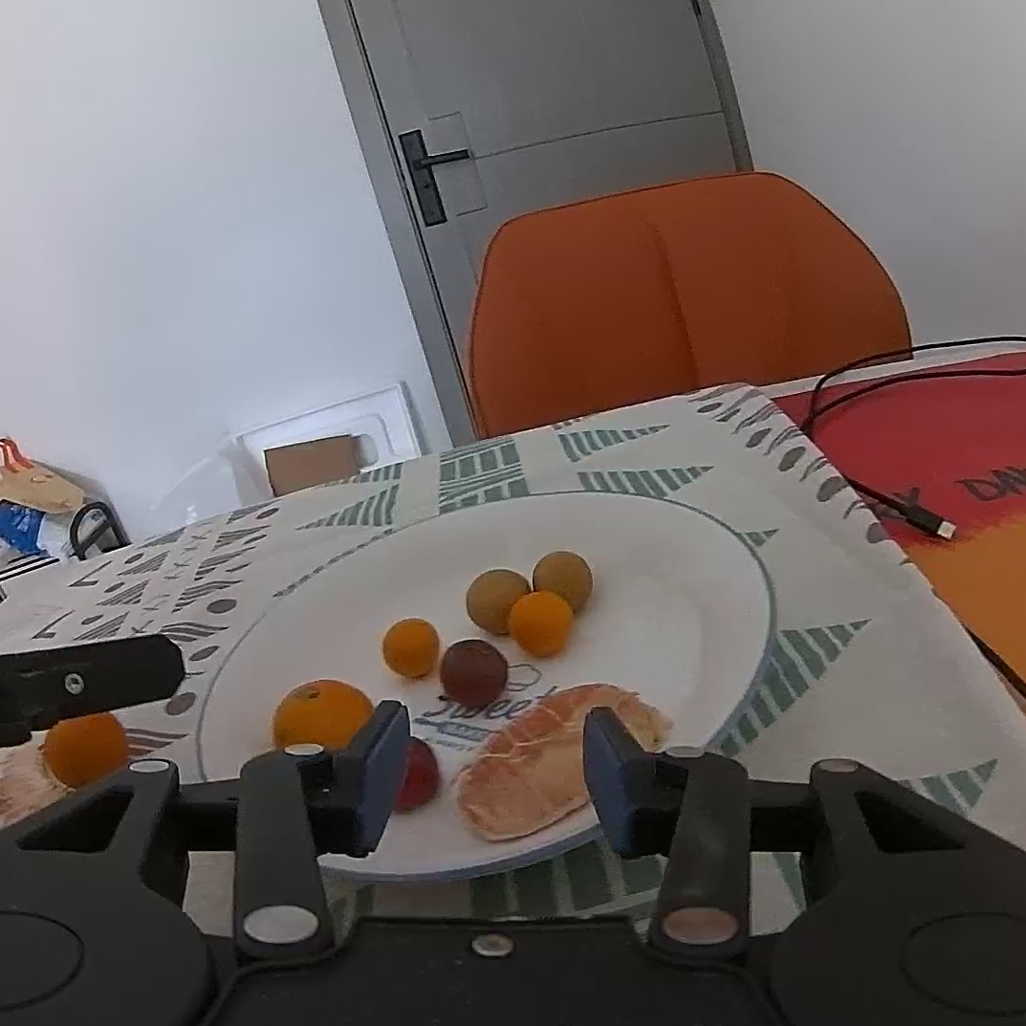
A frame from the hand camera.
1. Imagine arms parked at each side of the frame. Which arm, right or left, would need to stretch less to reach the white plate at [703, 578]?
right
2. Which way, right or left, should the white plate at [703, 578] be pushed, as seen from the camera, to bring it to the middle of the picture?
left
